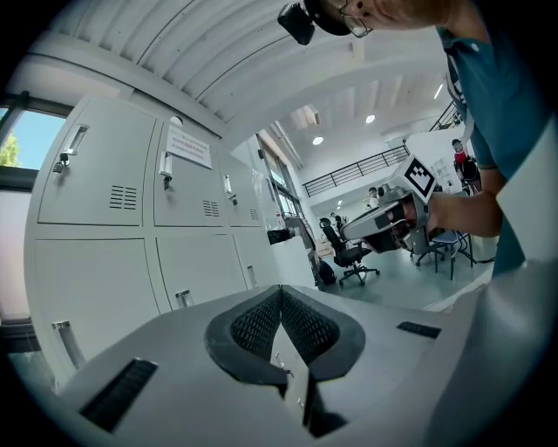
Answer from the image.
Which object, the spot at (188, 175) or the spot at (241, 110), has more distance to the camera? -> the spot at (241, 110)
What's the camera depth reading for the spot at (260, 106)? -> 4.7 ft
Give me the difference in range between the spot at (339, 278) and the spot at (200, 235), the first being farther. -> 6.5 ft
